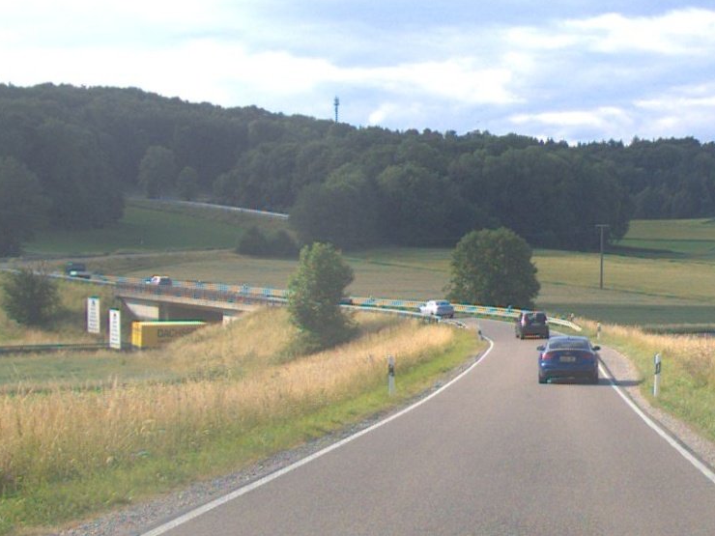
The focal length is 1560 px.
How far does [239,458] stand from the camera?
20.1 meters

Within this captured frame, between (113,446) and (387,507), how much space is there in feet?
21.5

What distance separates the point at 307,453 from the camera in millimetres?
22180

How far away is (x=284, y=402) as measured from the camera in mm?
30834

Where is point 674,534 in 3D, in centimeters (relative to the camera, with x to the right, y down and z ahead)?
(246, 199, 1193)

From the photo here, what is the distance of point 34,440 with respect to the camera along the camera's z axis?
1764 centimetres

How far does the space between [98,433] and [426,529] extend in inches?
298

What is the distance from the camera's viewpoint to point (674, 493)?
15.3 metres

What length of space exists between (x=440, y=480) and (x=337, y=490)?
4.97 feet

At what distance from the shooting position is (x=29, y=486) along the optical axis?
1453 centimetres

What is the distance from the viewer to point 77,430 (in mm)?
19510

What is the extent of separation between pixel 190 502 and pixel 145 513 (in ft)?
3.47

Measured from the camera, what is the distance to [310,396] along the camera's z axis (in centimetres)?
3430

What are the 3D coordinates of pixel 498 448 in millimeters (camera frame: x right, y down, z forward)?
(1961, 2417, 21817)

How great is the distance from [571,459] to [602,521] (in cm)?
675

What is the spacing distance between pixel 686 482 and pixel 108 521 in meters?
6.19

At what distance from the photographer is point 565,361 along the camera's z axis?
4530 cm

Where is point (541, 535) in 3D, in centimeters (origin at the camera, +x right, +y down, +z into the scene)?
(142, 199, 1206)
